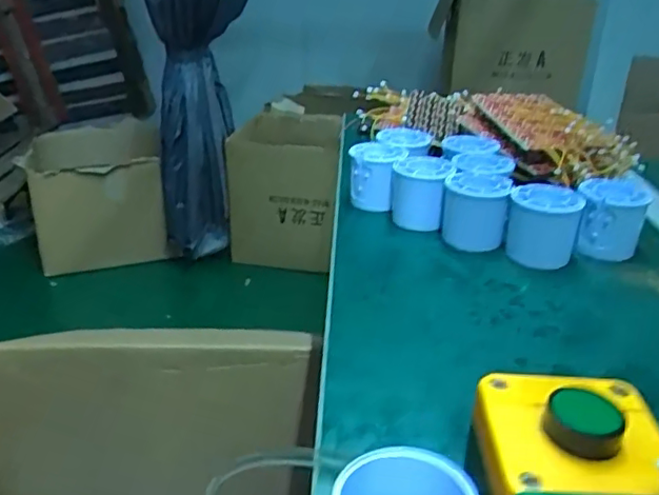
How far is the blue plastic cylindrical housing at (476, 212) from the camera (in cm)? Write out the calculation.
Edges: (476, 173), (476, 252)
Physical span ~ 6.8 cm
Span in the image = 252 - 173 = 79 px
Focal length ~ 610 px
Depth = focal length * physical span / span in the image = 610 * 6.8 / 79 = 52.5 cm
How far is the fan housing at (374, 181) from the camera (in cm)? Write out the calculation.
Edges: (377, 142), (377, 212)
Physical span ~ 6.8 cm
Span in the image = 212 - 142 = 70 px
Depth = focal length * physical span / span in the image = 610 * 6.8 / 70 = 59.3 cm
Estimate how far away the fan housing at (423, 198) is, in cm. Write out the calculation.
Edges: (422, 156), (422, 232)
Physical span ~ 6.9 cm
Span in the image = 232 - 156 = 76 px
Depth = focal length * physical span / span in the image = 610 * 6.9 / 76 = 55.4 cm
